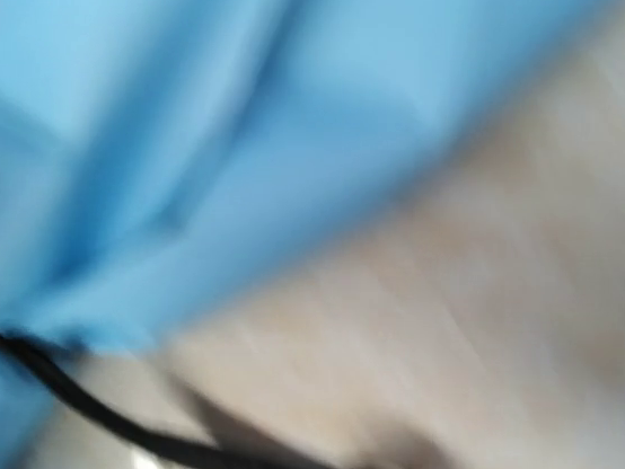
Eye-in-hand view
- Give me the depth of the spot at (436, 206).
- 238 mm
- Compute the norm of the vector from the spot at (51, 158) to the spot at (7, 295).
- 60 mm
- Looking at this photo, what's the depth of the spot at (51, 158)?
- 208 mm
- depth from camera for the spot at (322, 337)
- 236 mm
